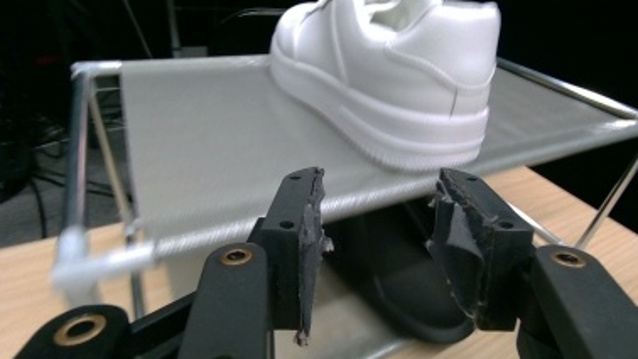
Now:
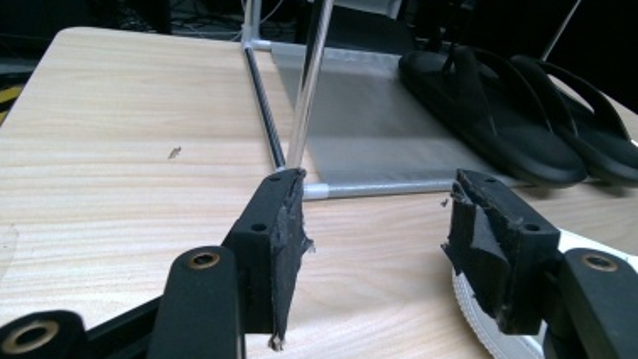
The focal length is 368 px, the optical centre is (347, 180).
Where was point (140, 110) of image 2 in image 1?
out of view
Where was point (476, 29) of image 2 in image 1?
hidden
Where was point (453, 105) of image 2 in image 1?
[340, 260]
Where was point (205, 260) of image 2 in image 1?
on the gripper
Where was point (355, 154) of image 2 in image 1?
out of view
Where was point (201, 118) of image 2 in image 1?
out of view
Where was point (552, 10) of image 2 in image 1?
hidden
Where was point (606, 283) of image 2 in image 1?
on the gripper
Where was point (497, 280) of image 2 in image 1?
on the gripper
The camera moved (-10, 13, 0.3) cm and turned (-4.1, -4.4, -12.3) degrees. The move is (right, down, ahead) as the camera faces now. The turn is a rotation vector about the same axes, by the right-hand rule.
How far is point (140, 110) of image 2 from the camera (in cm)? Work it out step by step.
Same point in image 1: out of view, so can't triangulate
Depth by eye ≈ 30.5 cm
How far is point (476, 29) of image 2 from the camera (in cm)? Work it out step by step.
Same point in image 1: hidden, so can't triangulate
Depth by eye ≈ 153.4 cm
